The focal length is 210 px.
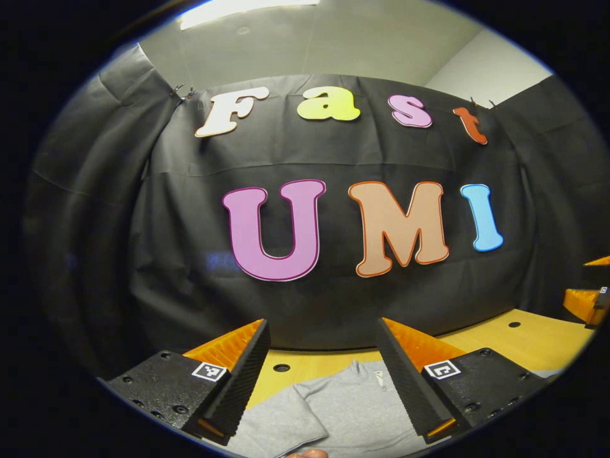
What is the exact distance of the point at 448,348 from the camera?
73 millimetres

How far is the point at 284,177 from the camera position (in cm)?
59.8

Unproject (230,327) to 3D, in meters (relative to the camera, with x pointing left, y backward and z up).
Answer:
(0.257, -0.579, -0.373)

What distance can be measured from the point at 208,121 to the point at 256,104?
0.212 metres

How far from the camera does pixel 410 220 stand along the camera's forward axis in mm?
544

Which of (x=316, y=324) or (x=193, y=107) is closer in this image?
(x=316, y=324)

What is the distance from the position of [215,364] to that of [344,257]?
0.508m

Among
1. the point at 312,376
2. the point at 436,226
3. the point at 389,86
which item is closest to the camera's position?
the point at 312,376

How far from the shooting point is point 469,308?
45.5cm

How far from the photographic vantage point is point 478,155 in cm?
52.5

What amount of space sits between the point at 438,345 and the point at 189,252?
26.71 inches

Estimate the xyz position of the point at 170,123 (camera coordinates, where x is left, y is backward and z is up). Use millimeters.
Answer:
(608, -634, 526)

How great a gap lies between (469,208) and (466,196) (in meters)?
0.048

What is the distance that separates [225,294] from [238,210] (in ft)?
0.980

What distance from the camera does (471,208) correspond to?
0.506m

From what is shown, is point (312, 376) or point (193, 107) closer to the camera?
point (312, 376)

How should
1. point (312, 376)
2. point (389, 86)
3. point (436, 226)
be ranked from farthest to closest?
point (389, 86), point (436, 226), point (312, 376)

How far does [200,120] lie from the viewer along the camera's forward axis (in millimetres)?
657

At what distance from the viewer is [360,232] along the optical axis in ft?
1.839

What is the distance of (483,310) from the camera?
434 mm

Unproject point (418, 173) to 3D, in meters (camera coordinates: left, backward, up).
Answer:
(-0.363, -0.562, 0.208)

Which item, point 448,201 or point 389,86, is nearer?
point 448,201

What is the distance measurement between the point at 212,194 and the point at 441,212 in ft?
2.429
